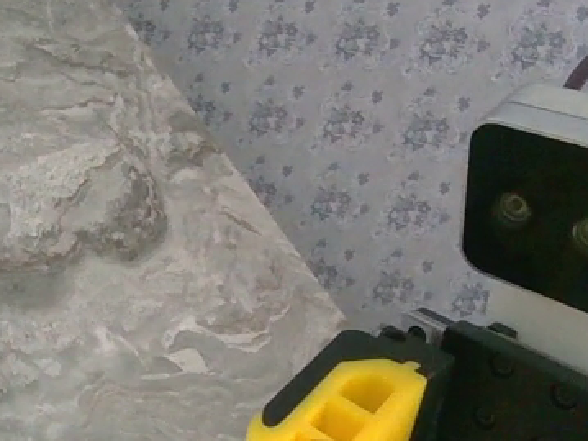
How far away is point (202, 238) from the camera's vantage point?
553 mm

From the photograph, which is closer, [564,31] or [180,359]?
[180,359]

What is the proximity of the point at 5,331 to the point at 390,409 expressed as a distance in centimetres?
29.1

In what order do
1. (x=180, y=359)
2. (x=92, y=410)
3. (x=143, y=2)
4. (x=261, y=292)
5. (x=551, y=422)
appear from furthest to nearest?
(x=143, y=2)
(x=261, y=292)
(x=180, y=359)
(x=92, y=410)
(x=551, y=422)

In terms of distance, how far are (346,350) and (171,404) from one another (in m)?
0.297

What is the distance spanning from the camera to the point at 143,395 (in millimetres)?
409

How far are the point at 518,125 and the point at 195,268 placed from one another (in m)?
0.413

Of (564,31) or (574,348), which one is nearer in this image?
(574,348)

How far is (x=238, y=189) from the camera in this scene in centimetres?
64.2

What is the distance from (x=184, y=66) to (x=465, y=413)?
63.7 centimetres

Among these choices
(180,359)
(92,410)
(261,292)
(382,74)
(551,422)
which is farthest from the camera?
(382,74)

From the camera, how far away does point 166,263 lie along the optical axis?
50.0 cm

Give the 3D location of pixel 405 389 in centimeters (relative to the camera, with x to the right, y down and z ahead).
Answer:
(2.5, 3.8, 14.3)

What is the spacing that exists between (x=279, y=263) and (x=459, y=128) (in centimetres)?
22.3

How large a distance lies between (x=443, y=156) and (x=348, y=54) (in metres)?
0.142

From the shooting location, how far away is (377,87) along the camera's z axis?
660mm

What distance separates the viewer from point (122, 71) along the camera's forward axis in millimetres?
609

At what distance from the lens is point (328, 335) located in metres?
0.614

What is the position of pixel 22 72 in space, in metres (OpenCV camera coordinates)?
(-0.211, -0.114, 0.500)

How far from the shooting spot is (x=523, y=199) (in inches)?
5.51

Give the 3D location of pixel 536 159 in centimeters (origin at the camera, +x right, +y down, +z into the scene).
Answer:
(5.0, -1.3, 13.3)

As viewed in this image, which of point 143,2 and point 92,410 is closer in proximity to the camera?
point 92,410

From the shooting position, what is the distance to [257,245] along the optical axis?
61.3 centimetres
